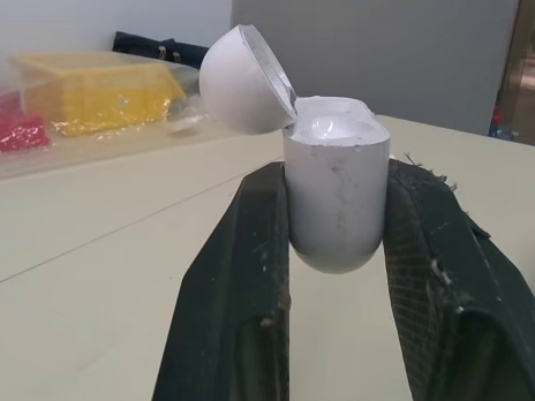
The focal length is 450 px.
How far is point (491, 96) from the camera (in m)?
0.870
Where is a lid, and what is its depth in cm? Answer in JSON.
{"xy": [246, 90], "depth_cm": 8.1}
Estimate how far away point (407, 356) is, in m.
0.074
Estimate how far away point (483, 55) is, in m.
0.854
